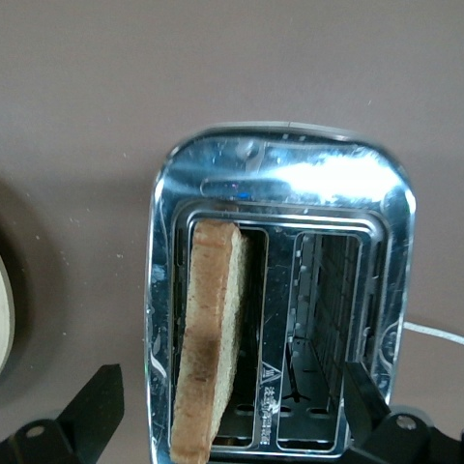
the toaster near [280, 164] lateral position vs fingertips (millimetres; positive means right): 23
the toast near [210, 330] lateral position vs fingertips (millimetres; positive means right): -12
the toaster near [280, 164] forward distance from tips along the tool axis (millimetres): 45
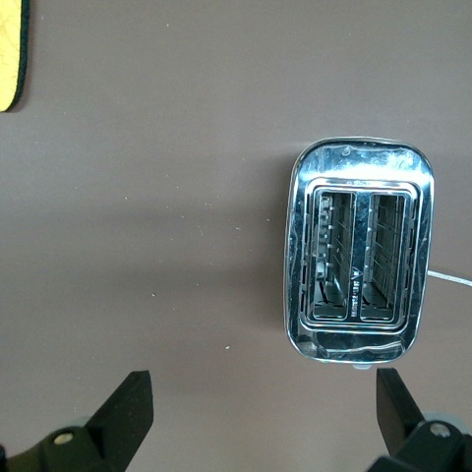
the chrome two-slot toaster lateral position vs fingertips (millimetres; count right as positive): 88
the chrome two-slot toaster forward distance from tips along the tool axis (millimetres): 248
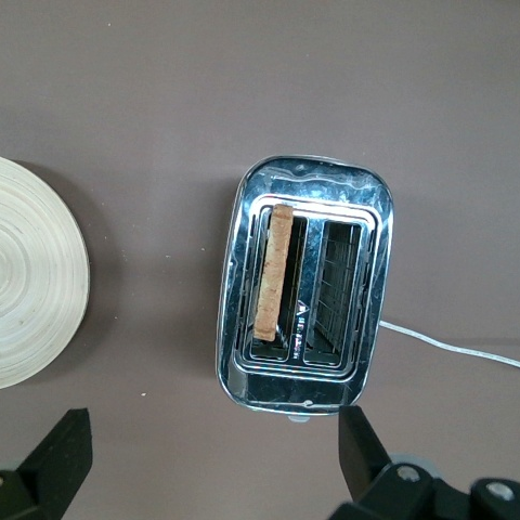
the toaster near [311, 286] lateral position vs fingertips (millimetres; count right as positive): 78
the toaster near [311, 286] forward distance from tips along the tool axis (millimetres): 235
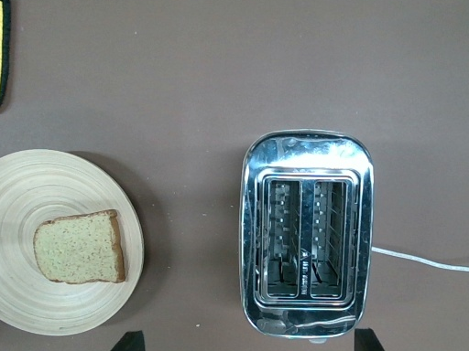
the toaster lateral position vs fingertips (millimetres; use signs: + is right): 53
the toaster forward distance from tips along the tool axis (millimetres): 251
